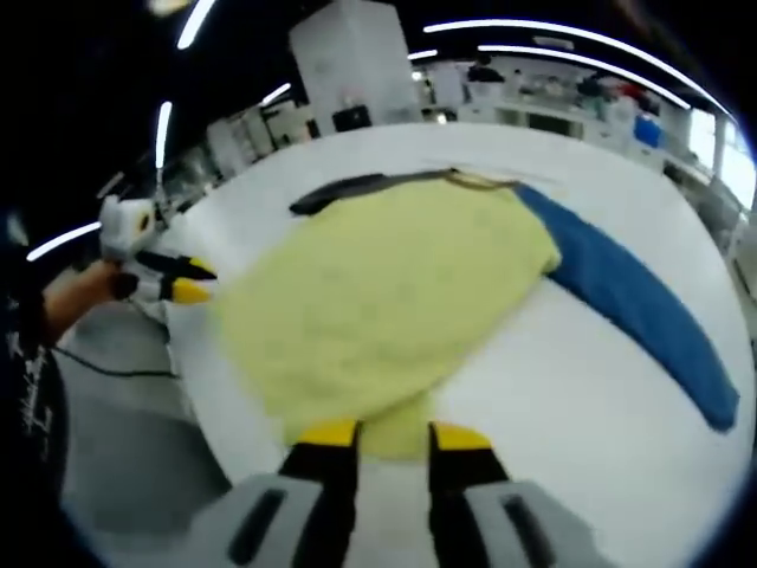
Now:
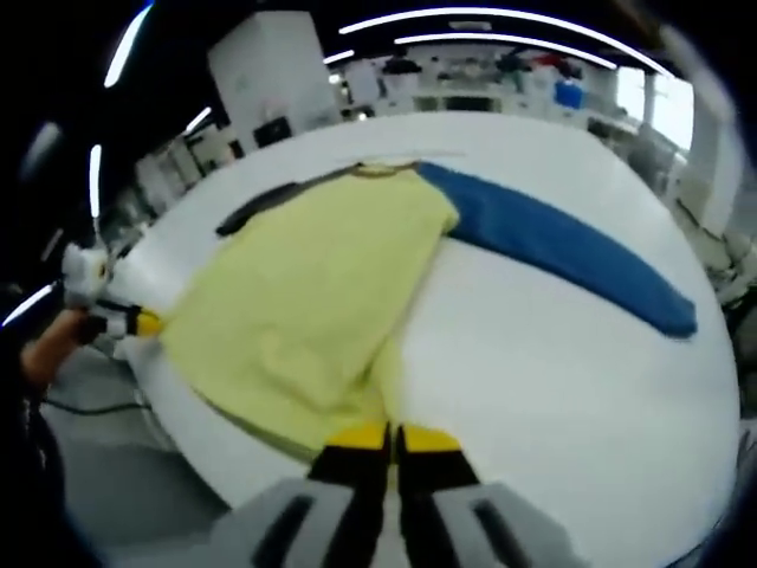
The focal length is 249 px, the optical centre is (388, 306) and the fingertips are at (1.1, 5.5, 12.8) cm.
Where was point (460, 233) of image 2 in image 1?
[559, 276]
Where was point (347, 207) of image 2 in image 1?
[441, 217]
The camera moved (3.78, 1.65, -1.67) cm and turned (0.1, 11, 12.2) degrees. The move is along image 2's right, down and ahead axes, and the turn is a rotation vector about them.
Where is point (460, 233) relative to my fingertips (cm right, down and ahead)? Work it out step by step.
Match in image 1: (559, 276)
Lens distortion: too large to triangulate
Estimated depth ≈ 23.4 cm
Right of the camera ≈ 7.2 cm
Down from the camera ≈ -7.4 cm
Offset = (right, down, depth) − fingertips = (7.2, -7.4, 23.4) − (1.1, 5.5, 12.8) = (6.1, -12.9, 10.6) cm
Between the fingers? no
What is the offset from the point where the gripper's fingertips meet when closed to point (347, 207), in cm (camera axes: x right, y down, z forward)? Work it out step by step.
Match in image 1: (441, 217)
Lens distortion: too large to triangulate
Estimated depth ≈ 29.2 cm
Right of the camera ≈ -5.2 cm
Down from the camera ≈ -12.5 cm
Offset = (right, down, depth) − fingertips = (-5.2, -12.5, 29.2) − (1.1, 5.5, 12.8) = (-6.3, -18.0, 16.4) cm
Between the fingers? no
